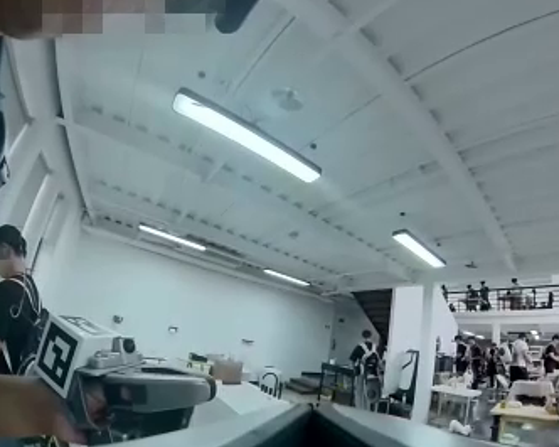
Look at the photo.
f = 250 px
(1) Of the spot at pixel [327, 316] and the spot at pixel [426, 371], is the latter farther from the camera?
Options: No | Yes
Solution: No
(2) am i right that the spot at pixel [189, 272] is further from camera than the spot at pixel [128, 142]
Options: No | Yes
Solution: Yes
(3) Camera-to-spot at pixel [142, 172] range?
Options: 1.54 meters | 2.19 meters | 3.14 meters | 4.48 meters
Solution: 3.14 meters
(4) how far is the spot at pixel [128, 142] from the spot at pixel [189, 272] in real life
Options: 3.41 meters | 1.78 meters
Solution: 3.41 meters
